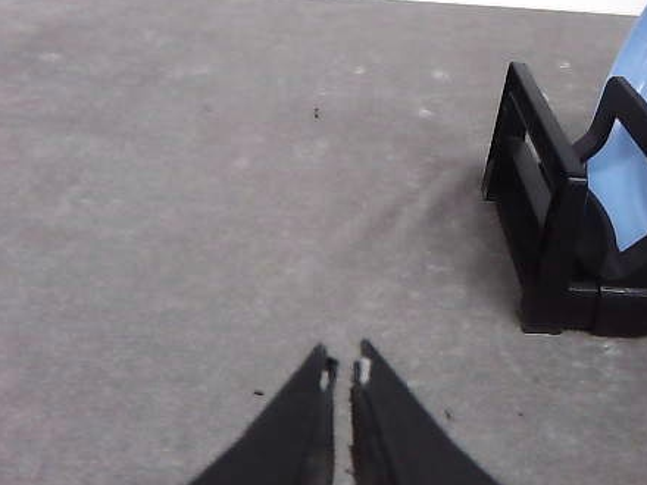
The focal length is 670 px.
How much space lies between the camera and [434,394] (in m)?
0.268

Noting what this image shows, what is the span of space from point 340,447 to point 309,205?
0.871 feet

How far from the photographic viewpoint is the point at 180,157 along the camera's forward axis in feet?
1.351

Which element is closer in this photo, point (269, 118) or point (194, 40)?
point (269, 118)

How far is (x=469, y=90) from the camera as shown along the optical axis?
513mm

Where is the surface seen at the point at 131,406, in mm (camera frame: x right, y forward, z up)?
(-72, 259, -61)

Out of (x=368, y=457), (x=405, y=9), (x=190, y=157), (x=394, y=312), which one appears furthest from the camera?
(x=405, y=9)

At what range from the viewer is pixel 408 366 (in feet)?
0.914

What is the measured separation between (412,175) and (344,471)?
0.212 m

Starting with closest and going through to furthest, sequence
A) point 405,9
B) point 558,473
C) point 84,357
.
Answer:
point 558,473
point 84,357
point 405,9

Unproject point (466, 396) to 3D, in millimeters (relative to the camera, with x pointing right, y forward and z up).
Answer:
(57, 268, -61)

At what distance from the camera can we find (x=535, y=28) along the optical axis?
25.33 inches

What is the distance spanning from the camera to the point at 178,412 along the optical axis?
0.257 m

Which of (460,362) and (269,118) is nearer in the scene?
(460,362)

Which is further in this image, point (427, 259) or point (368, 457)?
point (427, 259)

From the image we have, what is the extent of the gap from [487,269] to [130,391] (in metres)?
0.176

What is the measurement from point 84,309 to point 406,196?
0.605 feet

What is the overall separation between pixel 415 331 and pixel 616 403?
8.5 cm

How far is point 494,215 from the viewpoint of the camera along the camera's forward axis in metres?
0.374

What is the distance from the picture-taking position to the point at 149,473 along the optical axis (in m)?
0.236

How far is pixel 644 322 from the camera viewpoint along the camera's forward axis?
29.2cm

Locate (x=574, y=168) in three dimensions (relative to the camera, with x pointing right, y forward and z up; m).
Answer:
(0.099, 0.260, 0.029)

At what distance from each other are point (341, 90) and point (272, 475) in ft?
1.471
